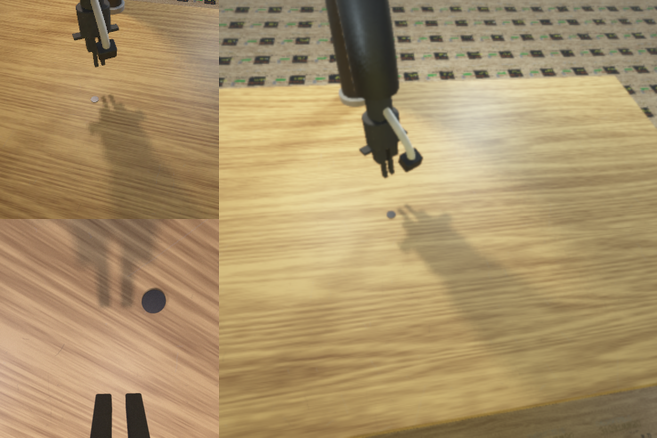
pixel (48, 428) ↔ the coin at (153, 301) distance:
169 mm.
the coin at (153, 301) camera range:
151 mm.
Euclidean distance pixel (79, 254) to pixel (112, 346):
81 mm.
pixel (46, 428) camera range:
197 mm.
